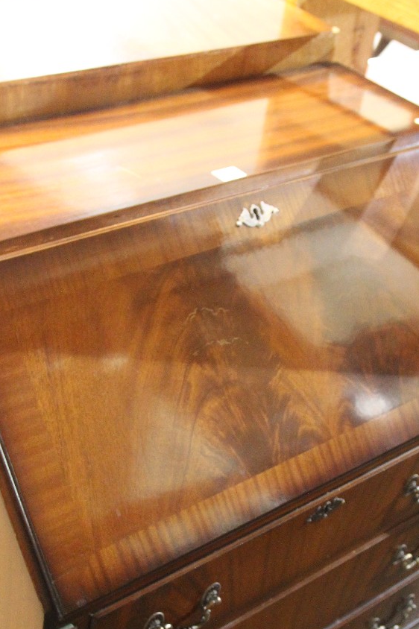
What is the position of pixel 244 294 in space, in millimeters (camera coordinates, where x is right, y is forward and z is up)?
(41, 1192, 23)

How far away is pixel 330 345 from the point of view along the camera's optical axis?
1250mm

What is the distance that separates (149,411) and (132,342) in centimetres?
8

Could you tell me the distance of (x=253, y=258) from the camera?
47.7 inches

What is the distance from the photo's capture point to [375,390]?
128 centimetres

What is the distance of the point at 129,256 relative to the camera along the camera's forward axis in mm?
1101

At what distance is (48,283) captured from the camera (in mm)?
1030

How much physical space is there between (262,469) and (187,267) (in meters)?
0.25

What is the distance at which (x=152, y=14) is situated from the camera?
148 cm

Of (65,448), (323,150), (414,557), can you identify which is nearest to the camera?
(65,448)

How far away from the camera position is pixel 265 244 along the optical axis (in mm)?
1225

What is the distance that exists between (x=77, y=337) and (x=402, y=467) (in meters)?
0.54

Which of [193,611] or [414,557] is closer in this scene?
[193,611]

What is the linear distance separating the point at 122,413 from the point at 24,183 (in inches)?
11.4

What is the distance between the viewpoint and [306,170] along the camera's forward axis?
127 centimetres

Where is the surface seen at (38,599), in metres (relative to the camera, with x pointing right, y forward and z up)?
(-0.17, 0.97, -0.28)

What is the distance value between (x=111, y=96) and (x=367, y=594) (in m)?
0.84

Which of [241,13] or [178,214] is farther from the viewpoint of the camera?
[241,13]

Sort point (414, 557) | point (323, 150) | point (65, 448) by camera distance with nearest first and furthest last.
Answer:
point (65, 448)
point (323, 150)
point (414, 557)

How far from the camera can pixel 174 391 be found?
110 centimetres

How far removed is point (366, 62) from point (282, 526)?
102cm

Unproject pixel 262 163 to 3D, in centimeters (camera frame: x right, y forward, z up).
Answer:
(6, 126, 19)

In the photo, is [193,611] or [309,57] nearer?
[193,611]
